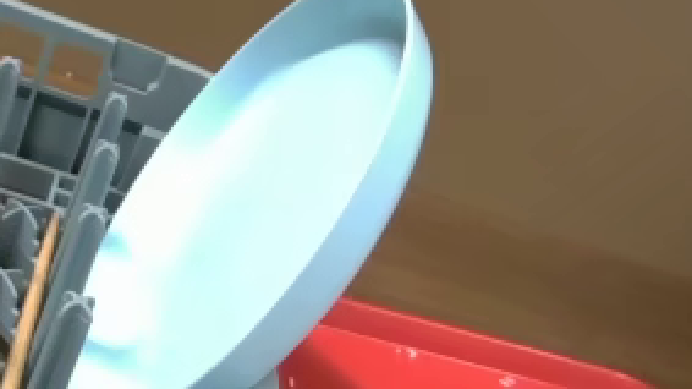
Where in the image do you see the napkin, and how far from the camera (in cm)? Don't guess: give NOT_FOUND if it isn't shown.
NOT_FOUND
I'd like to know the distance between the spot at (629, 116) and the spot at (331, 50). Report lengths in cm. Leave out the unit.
45.0
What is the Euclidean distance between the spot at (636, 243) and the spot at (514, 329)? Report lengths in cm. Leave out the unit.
26.6
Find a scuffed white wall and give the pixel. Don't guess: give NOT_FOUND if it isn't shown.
NOT_FOUND
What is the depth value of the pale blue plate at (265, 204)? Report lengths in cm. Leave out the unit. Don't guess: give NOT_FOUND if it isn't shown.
30.7
